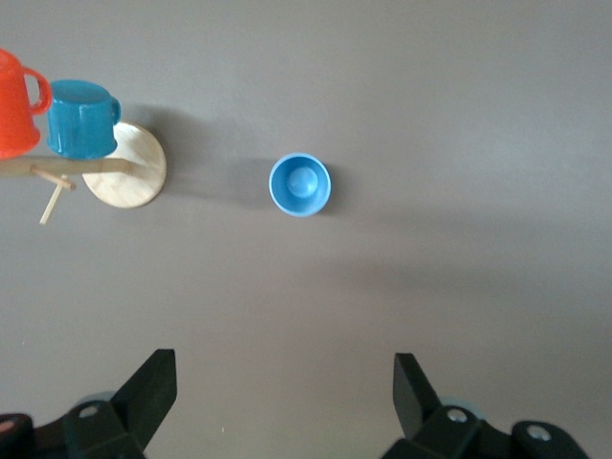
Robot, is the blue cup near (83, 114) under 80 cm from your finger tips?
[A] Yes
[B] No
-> A
